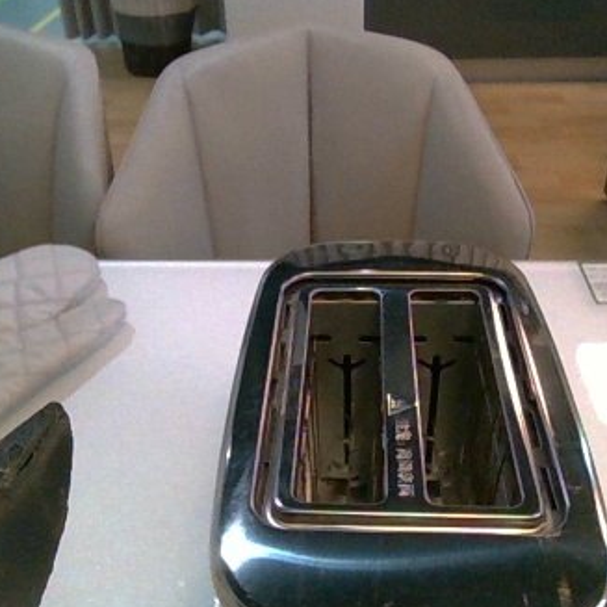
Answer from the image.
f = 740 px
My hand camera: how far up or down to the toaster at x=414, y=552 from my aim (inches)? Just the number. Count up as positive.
-5.9
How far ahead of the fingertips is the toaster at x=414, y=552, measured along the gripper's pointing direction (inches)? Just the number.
4.0
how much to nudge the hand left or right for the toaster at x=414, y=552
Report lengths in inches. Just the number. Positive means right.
+1.1
